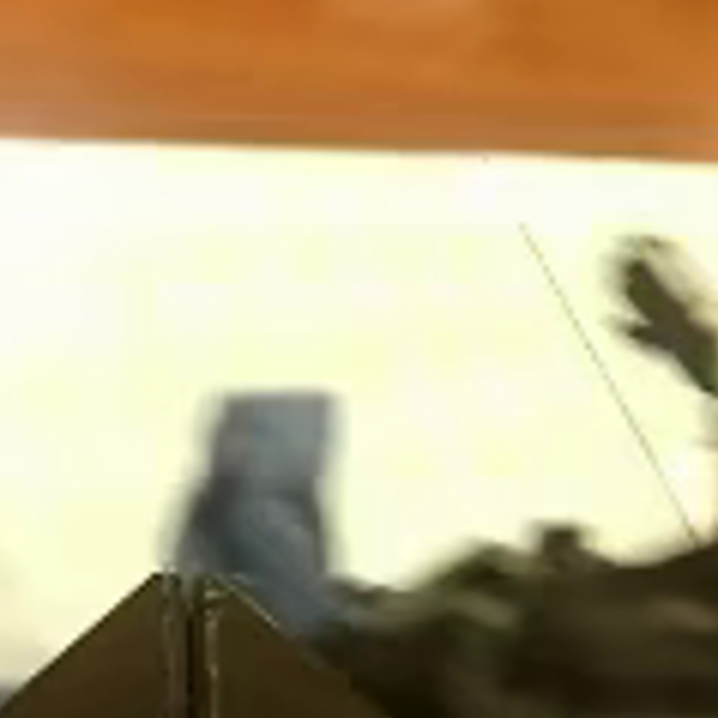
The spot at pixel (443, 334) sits 90.9 centimeters from the camera.
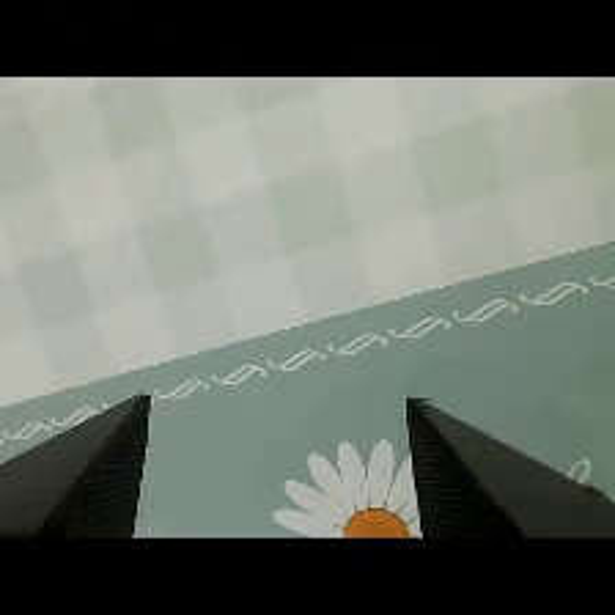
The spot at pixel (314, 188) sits 34.4 centimeters from the camera.
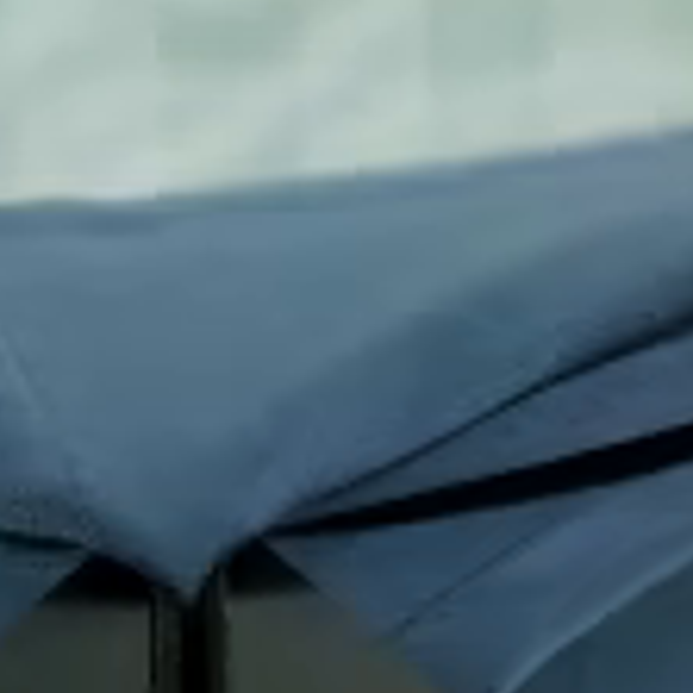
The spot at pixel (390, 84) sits 38.9 centimeters from the camera.
